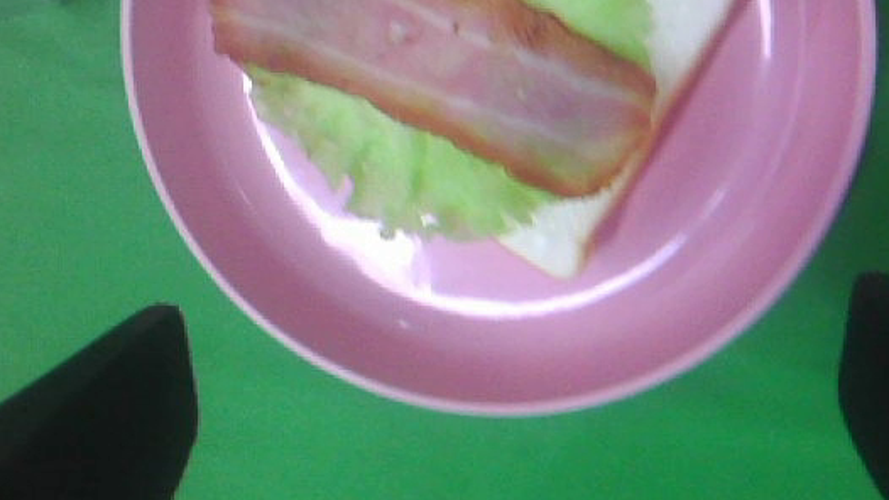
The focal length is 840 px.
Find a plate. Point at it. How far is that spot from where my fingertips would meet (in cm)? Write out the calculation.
Where the fingertips would meet: pixel (501, 350), depth: about 12.0 cm
Plate: pixel (438, 323), depth: about 26.2 cm
Forward = object depth - fingertip depth = 26.2 - 12.0 = 14.2 cm
Right of the fingertips: about -1.9 cm
Down from the fingertips: about 2.9 cm
Straight-line distance = sqrt(forward^2 + right^2 + down^2) = sqrt(14.2^2 + (-1.9)^2 + 2.9^2) = 14.6 cm
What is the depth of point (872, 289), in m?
0.112
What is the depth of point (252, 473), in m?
0.304
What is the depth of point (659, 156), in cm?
24.5
